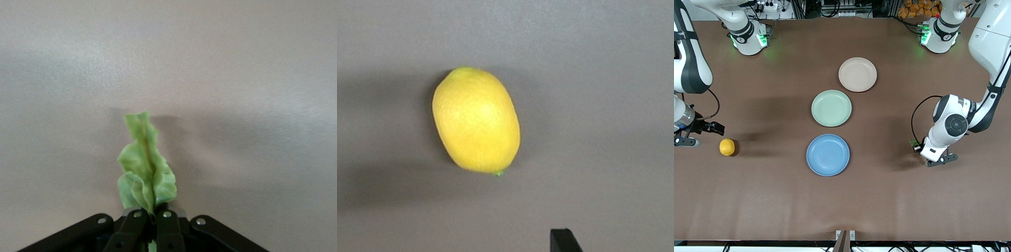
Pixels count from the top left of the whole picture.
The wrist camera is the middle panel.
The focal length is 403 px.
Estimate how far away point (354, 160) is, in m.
0.341
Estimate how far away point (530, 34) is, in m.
0.328
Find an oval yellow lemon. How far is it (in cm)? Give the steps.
Position in the image: (476, 119)
Edge pixels: (458, 67), (494, 174)
Span in pixels = √((494 - 458)² + (174 - 67)²) = 113 px
Real span ≈ 8.4 cm
Depth = focal length · real span / span in pixels = 403 · 8.4 / 113 = 30.0 cm
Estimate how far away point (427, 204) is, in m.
0.346
